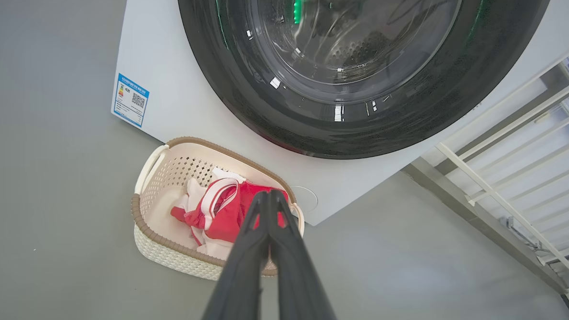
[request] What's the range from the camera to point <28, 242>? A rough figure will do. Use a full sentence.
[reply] As far as I can tell, point <28, 242> is 31 cm from the camera.
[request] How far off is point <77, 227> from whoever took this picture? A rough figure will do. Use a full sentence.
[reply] Point <77, 227> has a depth from the camera of 36 cm.
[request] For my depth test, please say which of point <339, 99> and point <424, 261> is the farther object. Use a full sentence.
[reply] Given point <339, 99> and point <424, 261>, the farther one from the lens is point <424, 261>.
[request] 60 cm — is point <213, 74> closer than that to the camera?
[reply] Yes
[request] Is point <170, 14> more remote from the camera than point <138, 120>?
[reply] No
